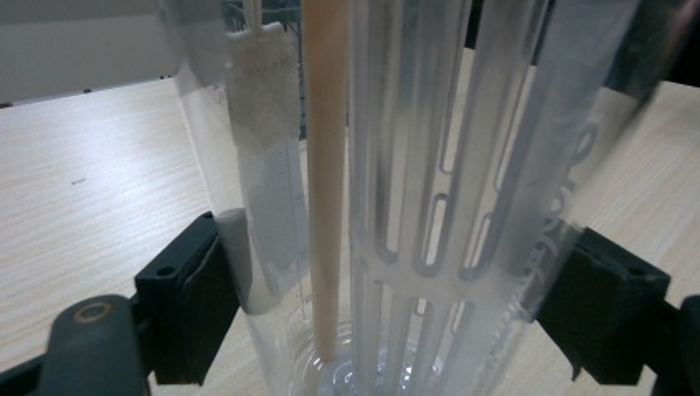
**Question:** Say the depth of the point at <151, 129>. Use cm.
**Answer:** About 32.2 cm

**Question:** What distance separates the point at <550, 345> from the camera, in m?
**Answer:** About 0.153 m

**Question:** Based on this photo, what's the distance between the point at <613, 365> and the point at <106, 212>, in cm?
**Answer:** About 25.4 cm

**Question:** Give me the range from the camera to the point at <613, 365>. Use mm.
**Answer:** About 68 mm

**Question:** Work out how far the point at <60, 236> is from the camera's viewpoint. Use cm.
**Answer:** About 20.1 cm

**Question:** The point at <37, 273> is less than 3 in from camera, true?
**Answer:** No

